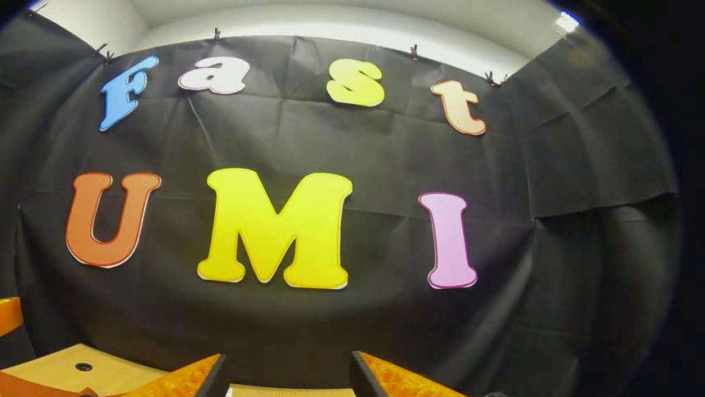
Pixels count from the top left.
How far is pixel (x=453, y=360) from me, looking through this camera? (Unit: millimetres)
Answer: 633
Which one is closer to the lens, pixel (x=425, y=75) or pixel (x=424, y=227), in this image?
Answer: pixel (x=424, y=227)
Kindly provide the distance between pixel (x=453, y=360) and pixel (x=397, y=286). (Unit: millimetres)
Answer: 381
depth from camera for pixel (x=397, y=286)
(Unit: millimetres)
Answer: 616
From the camera, how far is pixel (x=416, y=262)? (Unit: millimetres)
Answer: 653
Distance from pixel (x=383, y=215) to pixel (x=424, y=227)? (Unit: millimetres)
Answer: 130
How far apart are pixel (x=416, y=262) and pixel (x=425, y=75) in real space, point to point? (Unit: millimetres)
Answer: 851
Distance of pixel (x=254, y=115) from the lens? (Unit: millimetres)
Answer: 689
